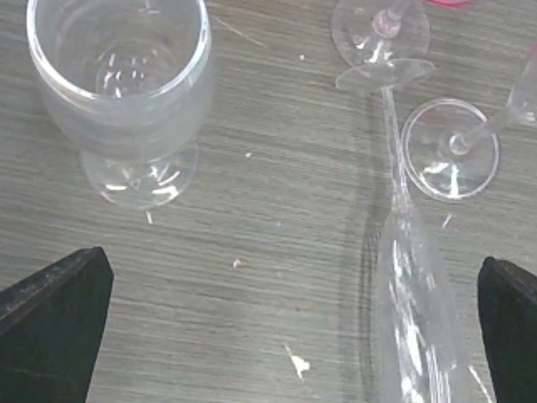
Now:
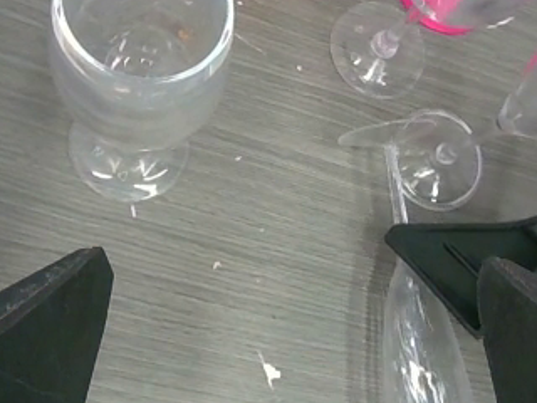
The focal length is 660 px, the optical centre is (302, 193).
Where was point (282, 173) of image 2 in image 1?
[294, 165]
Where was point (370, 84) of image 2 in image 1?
[375, 67]
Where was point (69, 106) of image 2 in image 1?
[62, 129]
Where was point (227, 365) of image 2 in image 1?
[255, 360]
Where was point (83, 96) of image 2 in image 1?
[70, 119]
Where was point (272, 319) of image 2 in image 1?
[297, 312]
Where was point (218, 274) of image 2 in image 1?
[239, 272]
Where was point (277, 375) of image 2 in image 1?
[306, 366]
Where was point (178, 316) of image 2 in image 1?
[203, 317]
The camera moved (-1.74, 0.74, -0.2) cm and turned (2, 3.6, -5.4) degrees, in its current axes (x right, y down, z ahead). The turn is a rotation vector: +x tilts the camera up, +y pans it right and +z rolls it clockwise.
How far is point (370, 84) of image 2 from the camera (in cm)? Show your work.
In image 1: (375, 67)
Lens distortion: small
With the camera's turn undone = (375, 67) rotated by (-2, -3.6, 5.4) degrees = (343, 97)
Shift in x = 343 - 370 = -27 px
Pixels from centre = 343 - 302 = 41 px
Depth = (focal length × move right - pixels from centre × move ahead) / shift = (660 × (-1.74) - 41 × (-0.2)) / (-27) = (-1148.4 - (-8.2)) / (-27) = -1140.2 / (-27) = 42.2 cm
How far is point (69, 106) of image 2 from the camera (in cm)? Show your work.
In image 1: (62, 129)
Lens distortion: small
With the camera's turn undone = (62, 129) rotated by (-2, -3.6, 5.4) degrees = (21, 126)
Shift in x = 21 - 69 = -48 px
Pixels from centre = 21 - 302 = -281 px
Depth = (focal length × move right - pixels from centre × move ahead) / shift = (660 × (-1.74) - (-281) × (-0.2)) / (-48) = (-1148.4 - 56.2) / (-48) = -1204.6 / (-48) = 25.1 cm
